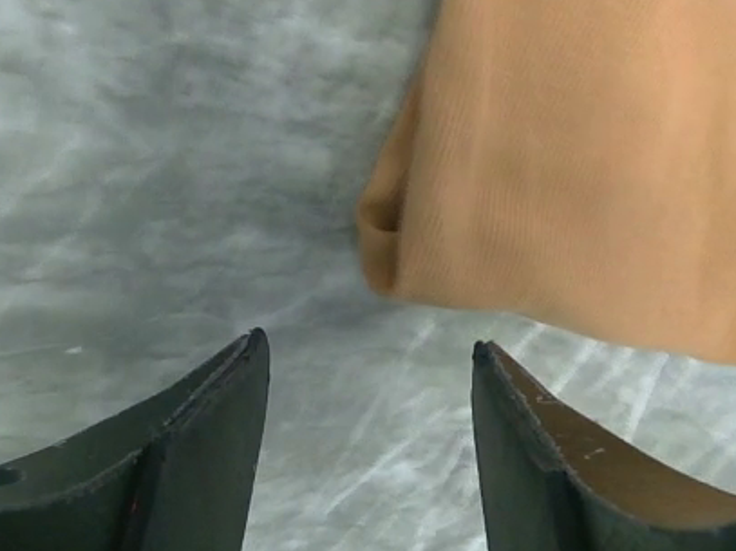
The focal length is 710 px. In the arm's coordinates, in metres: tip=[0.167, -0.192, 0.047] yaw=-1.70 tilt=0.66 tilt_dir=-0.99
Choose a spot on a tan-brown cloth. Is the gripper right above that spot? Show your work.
Tan-brown cloth: pixel (695, 26)
Where the gripper would land: (297, 278)
Error right in the image ≈ 0.098 m
Error up in the image ≈ 0.058 m
Image right, in the arm's axes = (cos(yaw), sin(yaw)) = (cos(-1.70), sin(-1.70)) = (-0.129, -0.992)
Image up, in the arm's axes = (-sin(yaw), cos(yaw)) = (0.992, -0.129)
Move = error right × image right + error up × image up = 0.098 × (-0.129, -0.992) + 0.058 × (0.992, -0.129) = (0.045, -0.105) m
Target = tip + move = (0.167, -0.192) + (0.045, -0.105) = (0.212, -0.297) m
Length of the move = √(0.045² + (-0.105)²) = 0.114 m
Lined up (within 0.02 m)? 0.114 ≥ 0.02, so no
